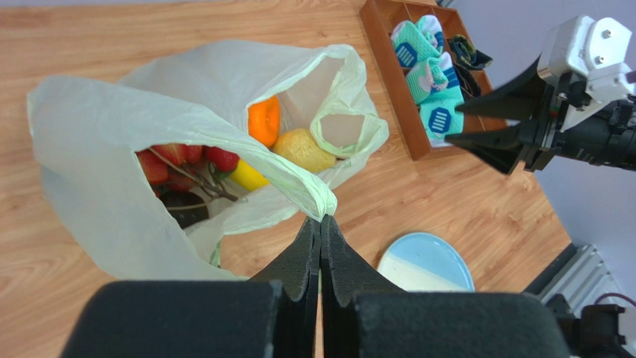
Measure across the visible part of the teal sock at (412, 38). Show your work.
Real size: about 7.9 cm
Edges: (405, 21), (421, 60)
Size in pixels = sqrt((421 - 405)^2 + (60 - 21)^2) = 42 px
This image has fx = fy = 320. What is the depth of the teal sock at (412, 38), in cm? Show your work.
Depth = focal length * real size / size in pixels = 320 * 7.9 / 42 = 60.2 cm
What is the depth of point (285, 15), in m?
0.597
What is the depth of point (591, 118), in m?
0.274
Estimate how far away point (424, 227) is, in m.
0.573
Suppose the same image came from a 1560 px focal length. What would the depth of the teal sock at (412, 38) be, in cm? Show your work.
Depth = focal length * real size / size in pixels = 1560 * 7.9 / 42 = 293.4 cm
